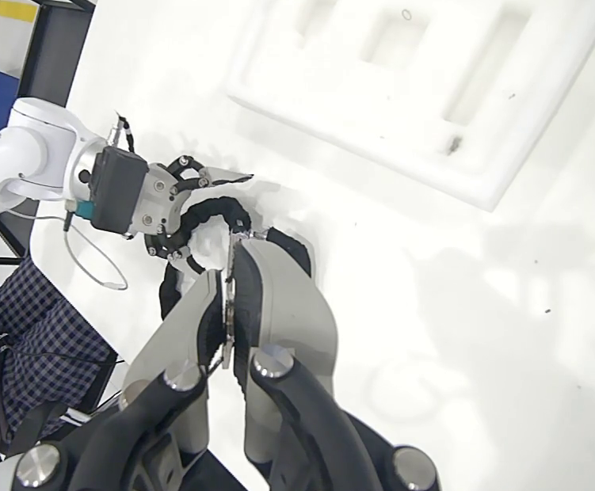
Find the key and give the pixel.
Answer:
[226,318]

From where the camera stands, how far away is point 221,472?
2.648 feet

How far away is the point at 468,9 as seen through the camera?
12.97 inches

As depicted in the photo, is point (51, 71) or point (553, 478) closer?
point (553, 478)

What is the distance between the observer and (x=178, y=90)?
20.53 inches

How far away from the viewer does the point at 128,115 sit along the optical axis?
570mm

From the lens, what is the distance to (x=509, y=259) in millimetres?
332

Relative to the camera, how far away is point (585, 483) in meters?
0.29

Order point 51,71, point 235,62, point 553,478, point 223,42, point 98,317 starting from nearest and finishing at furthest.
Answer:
point 553,478 < point 235,62 < point 223,42 < point 98,317 < point 51,71

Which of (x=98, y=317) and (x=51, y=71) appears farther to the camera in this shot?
(x=51, y=71)

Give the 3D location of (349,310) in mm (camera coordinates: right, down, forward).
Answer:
(48, 66, 389)

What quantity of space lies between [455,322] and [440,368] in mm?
43

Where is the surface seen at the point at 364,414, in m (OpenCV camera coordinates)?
(0.063, 0.167, 0.374)

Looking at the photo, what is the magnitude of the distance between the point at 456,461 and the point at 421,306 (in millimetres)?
137

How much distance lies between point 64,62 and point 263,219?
3.381 ft

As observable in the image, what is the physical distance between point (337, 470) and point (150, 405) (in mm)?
39

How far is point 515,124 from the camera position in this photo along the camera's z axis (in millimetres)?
303

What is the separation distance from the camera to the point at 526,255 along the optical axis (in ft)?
1.07
